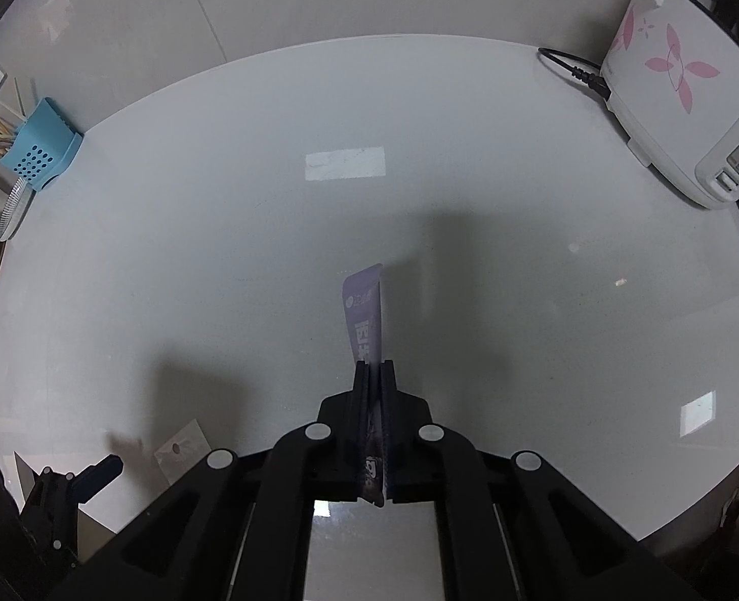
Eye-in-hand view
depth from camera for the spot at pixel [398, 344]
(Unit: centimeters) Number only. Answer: 18.7
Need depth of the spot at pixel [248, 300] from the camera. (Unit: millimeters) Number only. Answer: 203
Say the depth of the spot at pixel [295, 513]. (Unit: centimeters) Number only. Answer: 5.1
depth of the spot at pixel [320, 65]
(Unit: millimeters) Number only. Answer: 267
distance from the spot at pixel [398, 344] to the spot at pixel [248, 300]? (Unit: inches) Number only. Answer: 4.1
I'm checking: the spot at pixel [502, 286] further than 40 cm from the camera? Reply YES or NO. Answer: NO.
